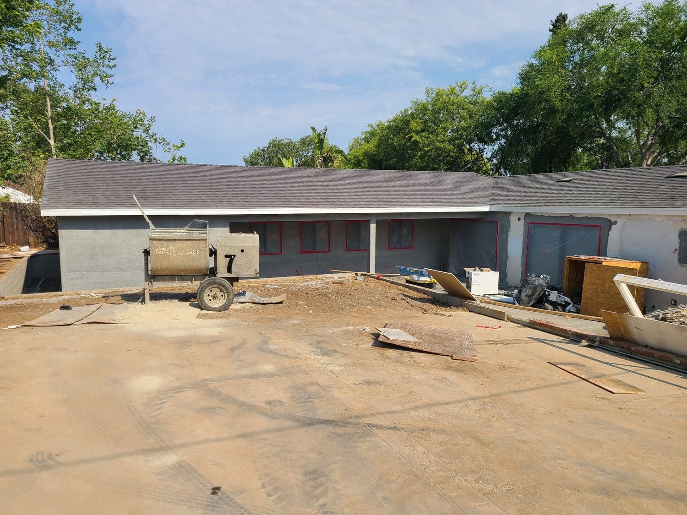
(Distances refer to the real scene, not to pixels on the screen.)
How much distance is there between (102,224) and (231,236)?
597 centimetres

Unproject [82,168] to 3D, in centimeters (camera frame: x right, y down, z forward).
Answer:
(-911, -310, 1712)

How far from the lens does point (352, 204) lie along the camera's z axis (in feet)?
61.0

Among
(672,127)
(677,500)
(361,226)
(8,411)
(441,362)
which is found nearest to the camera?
(677,500)

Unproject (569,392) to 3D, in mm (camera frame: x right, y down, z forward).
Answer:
(3421, 2049, 7449)

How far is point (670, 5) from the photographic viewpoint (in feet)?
98.5

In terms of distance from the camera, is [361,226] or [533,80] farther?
[533,80]

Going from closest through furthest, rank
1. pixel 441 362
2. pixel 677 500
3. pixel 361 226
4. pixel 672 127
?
pixel 677 500 → pixel 441 362 → pixel 361 226 → pixel 672 127

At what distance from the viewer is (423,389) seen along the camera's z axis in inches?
283

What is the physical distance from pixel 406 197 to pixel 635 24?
2282 cm

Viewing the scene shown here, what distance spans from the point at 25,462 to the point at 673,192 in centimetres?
1649

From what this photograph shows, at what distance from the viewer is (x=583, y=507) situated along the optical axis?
14.3 feet

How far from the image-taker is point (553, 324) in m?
11.7

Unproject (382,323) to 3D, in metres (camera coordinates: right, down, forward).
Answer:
(0.91, 1.55, 11.45)

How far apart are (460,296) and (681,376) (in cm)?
661

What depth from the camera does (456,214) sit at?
20344 mm

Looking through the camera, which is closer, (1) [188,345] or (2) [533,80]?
(1) [188,345]

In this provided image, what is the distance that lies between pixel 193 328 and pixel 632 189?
14274 mm

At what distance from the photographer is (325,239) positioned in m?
21.0

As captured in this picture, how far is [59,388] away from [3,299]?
26.4ft

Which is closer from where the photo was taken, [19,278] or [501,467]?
[501,467]

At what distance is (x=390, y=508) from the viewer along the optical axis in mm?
4188

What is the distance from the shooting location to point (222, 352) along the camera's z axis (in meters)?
8.39
